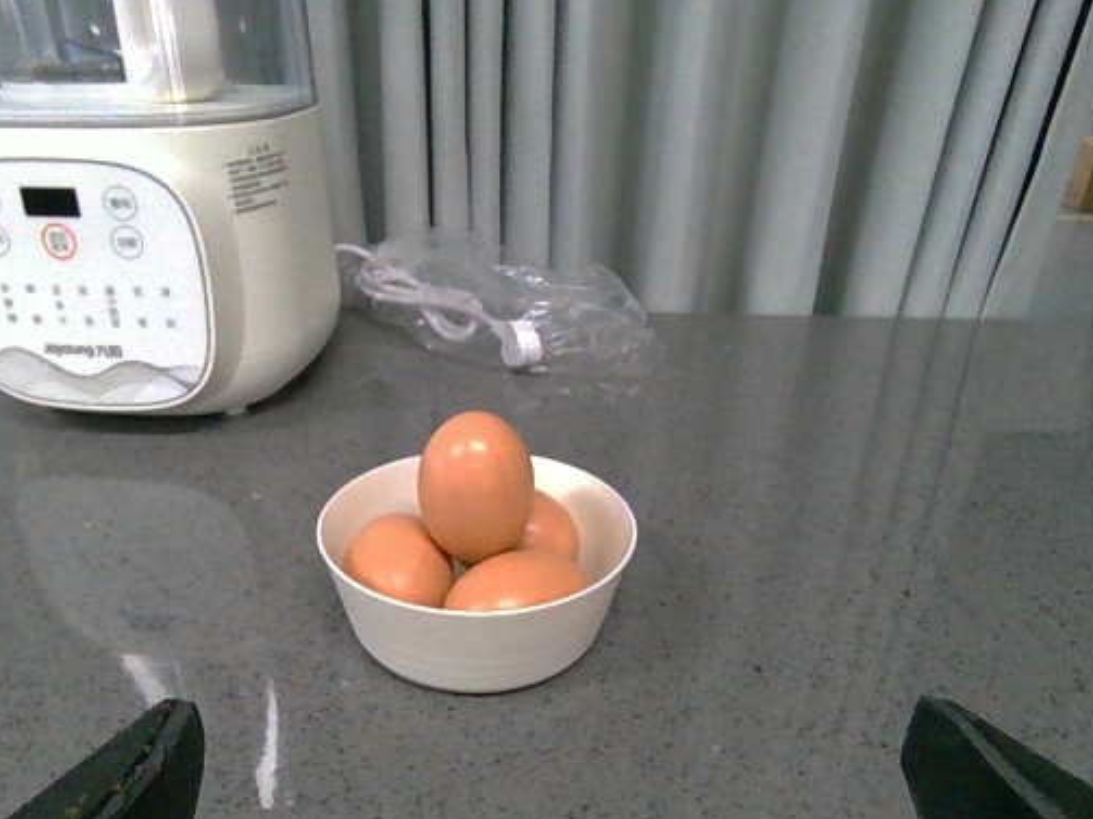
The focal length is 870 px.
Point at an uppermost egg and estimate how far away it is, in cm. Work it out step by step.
Location: (476, 463)
Edges: (418, 487), (533, 487)
Span in the image = 533 - 418 = 115 px
True span ≈ 4.2 cm
Distance = focal length · true span / span in the image = 870 · 4.2 / 115 = 31.8 cm
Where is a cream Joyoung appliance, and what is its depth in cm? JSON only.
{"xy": [129, 198], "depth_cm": 42.8}
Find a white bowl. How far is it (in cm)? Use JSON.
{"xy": [453, 650], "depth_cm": 29.3}
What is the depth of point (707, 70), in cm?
63.1
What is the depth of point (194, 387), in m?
0.478
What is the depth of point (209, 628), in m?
0.349
